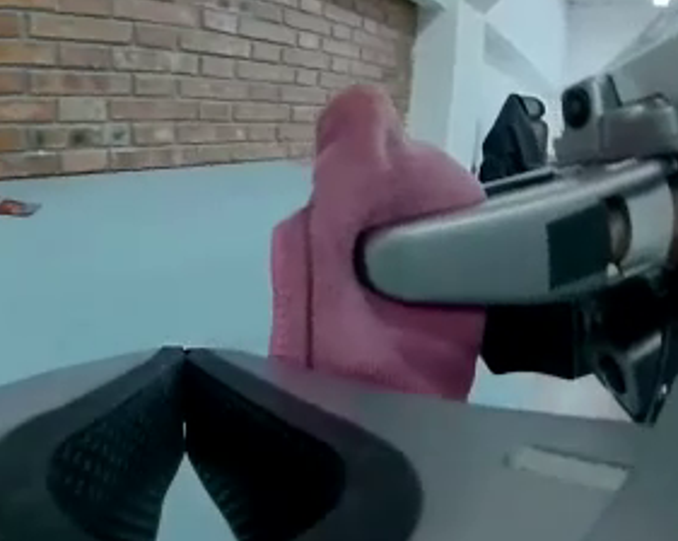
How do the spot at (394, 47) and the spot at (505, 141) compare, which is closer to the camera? The spot at (394, 47) is closest.
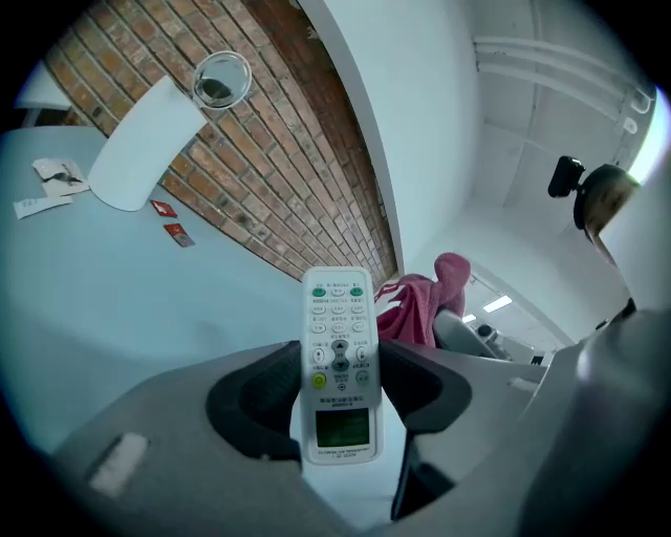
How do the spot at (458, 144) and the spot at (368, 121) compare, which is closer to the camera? The spot at (368, 121) is closest.
